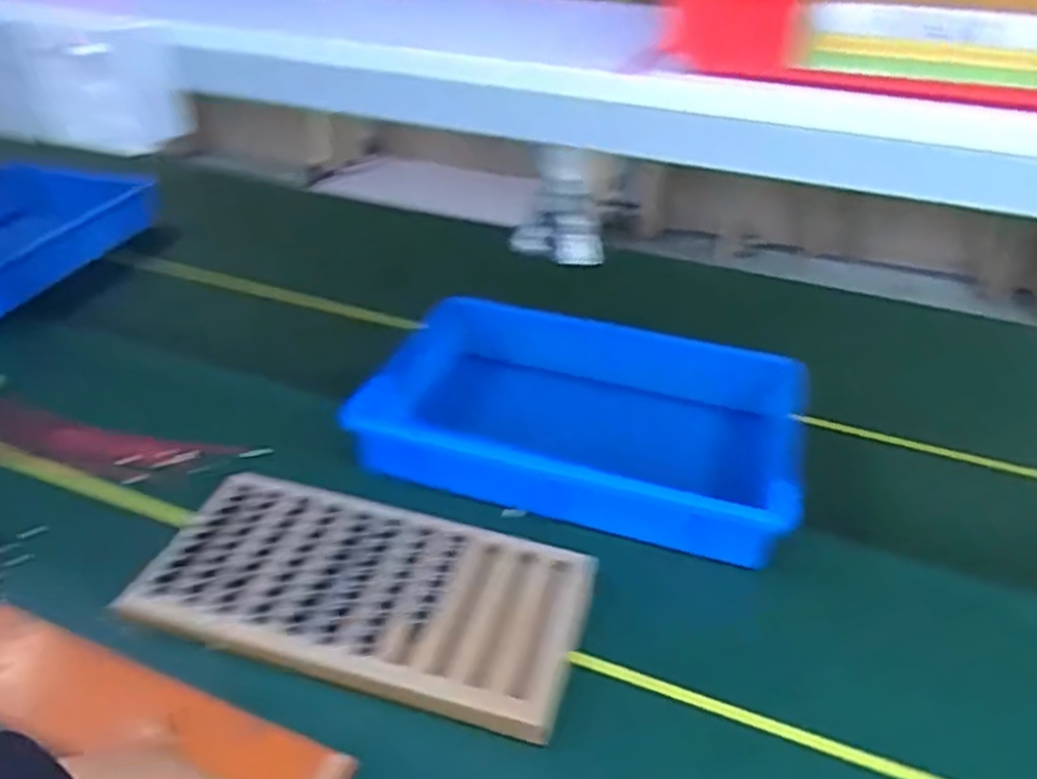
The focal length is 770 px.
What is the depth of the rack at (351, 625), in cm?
65.0
